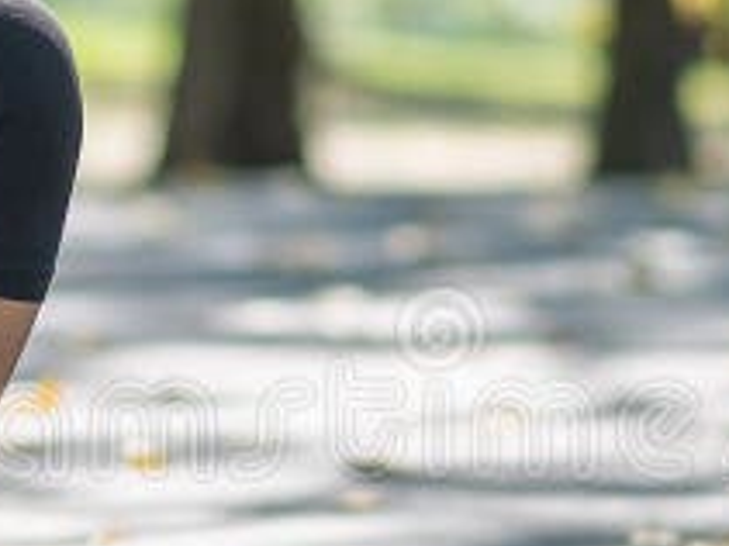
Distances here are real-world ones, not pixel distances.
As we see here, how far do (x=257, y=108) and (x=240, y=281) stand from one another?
31.6 feet

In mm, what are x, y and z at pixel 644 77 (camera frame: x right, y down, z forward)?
(1278, -892, 30865)

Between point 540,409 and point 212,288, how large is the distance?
5.31m

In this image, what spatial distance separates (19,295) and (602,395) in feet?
26.0

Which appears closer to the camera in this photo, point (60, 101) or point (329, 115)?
point (60, 101)

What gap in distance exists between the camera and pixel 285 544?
36.0ft

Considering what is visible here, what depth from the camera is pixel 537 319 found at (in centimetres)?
1771

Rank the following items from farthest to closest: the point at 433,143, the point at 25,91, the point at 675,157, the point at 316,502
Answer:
1. the point at 433,143
2. the point at 675,157
3. the point at 316,502
4. the point at 25,91

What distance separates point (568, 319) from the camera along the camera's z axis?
17.7 meters

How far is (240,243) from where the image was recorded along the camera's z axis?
22.5 meters

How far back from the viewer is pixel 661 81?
30920mm

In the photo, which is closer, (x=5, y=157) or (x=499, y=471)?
(x=5, y=157)

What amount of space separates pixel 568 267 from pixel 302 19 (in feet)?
33.6

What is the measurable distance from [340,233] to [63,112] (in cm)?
1631

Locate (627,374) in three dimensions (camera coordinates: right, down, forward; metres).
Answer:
(0.60, 0.23, 15.34)

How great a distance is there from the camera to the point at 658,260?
20600 millimetres

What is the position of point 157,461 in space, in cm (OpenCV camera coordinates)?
(-40, 37, 1316)

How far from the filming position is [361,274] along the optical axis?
66.9 ft

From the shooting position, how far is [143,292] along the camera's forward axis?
19.4 meters

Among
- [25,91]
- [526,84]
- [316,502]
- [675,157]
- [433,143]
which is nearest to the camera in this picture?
[25,91]

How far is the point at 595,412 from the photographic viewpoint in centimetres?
1414

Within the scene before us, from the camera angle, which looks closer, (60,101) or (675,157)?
(60,101)

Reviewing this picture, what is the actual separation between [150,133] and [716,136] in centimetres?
565
